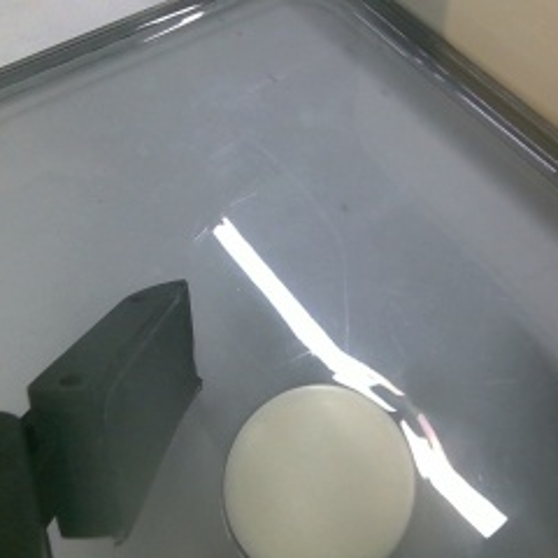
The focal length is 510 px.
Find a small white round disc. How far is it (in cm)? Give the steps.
Location: (319, 470)
Edges: (226, 471), (412, 471)
Size in the image = 412 − 226 = 186 px
Physical size ≈ 3.5 cm
Depth = focal length × physical size ÷ size in the image = 510 × 3.5 ÷ 186 = 9.6 cm
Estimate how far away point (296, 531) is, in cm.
9.0
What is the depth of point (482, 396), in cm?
10.6
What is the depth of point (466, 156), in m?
0.138
